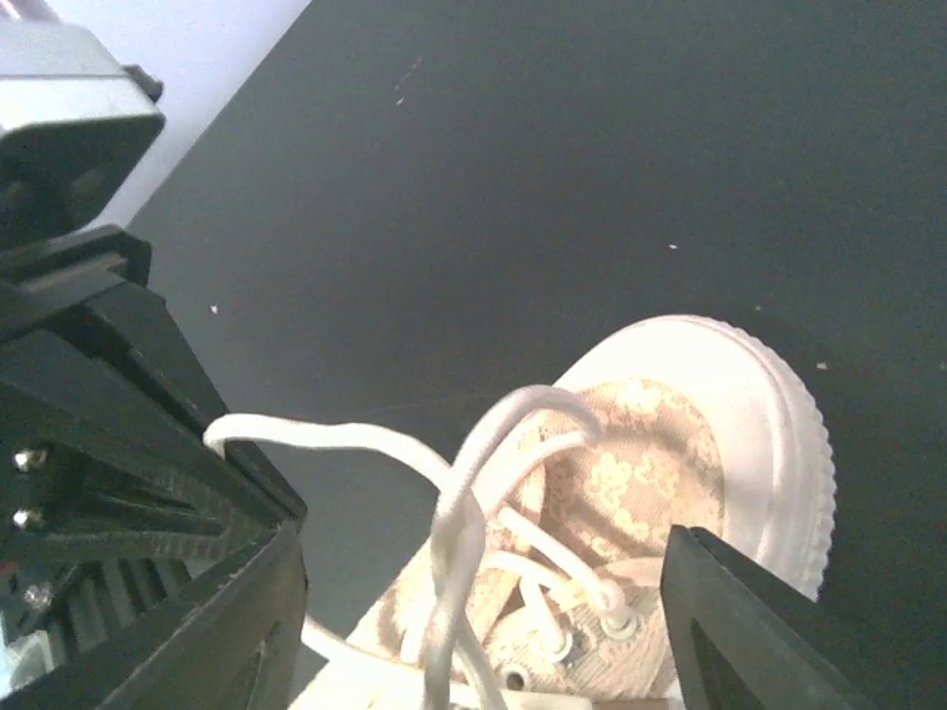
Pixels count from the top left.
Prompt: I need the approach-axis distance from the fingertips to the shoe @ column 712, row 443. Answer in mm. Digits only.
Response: 60

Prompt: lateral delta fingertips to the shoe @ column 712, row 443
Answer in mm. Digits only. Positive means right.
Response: +62

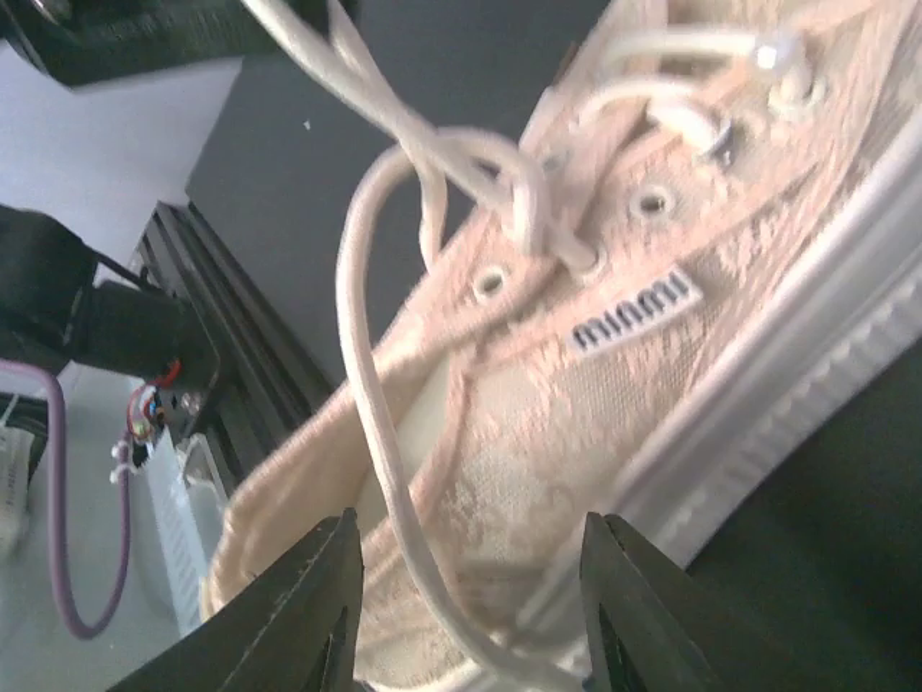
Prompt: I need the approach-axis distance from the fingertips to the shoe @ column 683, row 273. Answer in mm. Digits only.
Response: 26

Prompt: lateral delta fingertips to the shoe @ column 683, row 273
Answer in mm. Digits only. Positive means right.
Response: +38

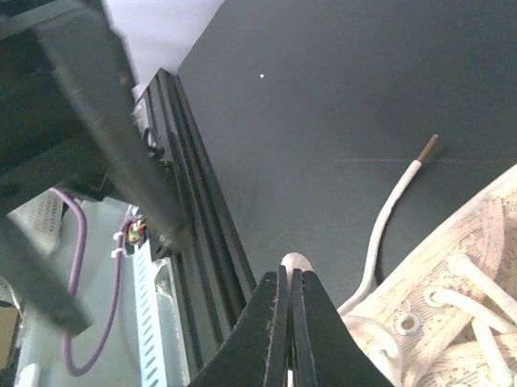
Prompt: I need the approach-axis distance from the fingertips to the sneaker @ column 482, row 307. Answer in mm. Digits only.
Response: 24

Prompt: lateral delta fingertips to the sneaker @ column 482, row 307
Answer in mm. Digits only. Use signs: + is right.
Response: +68

